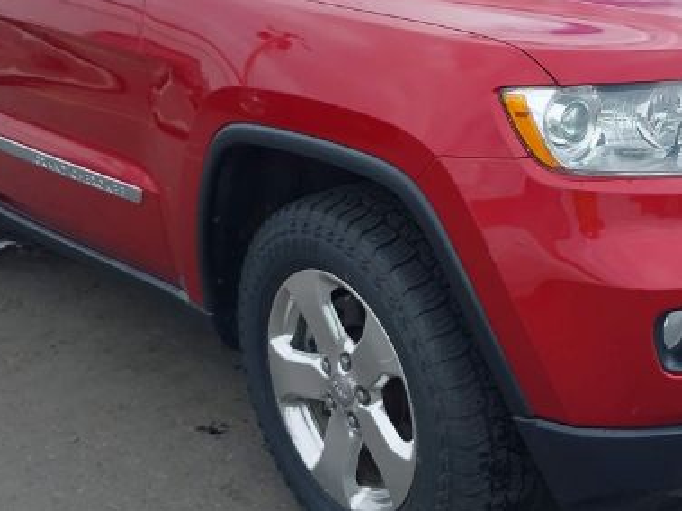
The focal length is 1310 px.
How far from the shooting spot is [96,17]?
3303mm

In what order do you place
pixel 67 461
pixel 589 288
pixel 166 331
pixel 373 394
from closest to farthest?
pixel 589 288 < pixel 373 394 < pixel 67 461 < pixel 166 331

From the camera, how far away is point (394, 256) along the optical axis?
2532mm

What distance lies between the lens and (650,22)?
2285mm

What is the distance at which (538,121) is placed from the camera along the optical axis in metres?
2.25

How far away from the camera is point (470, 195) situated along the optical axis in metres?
2.30

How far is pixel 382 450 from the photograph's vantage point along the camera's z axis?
2696 millimetres

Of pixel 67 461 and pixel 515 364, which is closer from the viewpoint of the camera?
pixel 515 364

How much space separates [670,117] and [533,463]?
2.42 feet

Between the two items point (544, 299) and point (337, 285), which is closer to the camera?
point (544, 299)

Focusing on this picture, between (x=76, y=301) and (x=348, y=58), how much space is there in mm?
2530

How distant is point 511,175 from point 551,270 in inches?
7.0

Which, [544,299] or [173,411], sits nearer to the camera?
[544,299]

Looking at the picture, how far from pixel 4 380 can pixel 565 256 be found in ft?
7.95

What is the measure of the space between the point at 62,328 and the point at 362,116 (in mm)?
2350

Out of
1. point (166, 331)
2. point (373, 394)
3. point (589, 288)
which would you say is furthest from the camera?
point (166, 331)

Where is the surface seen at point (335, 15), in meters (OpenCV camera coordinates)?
(-0.01, -0.48, 2.60)

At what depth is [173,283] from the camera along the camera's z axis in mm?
3289

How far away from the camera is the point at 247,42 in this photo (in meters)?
2.79

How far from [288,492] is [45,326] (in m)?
1.60

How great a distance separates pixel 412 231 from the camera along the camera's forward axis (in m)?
2.56

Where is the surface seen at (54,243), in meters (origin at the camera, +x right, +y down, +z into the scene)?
(-0.84, -0.04, 3.90)

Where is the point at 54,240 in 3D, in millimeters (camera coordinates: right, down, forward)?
(-836, -48, 3889)
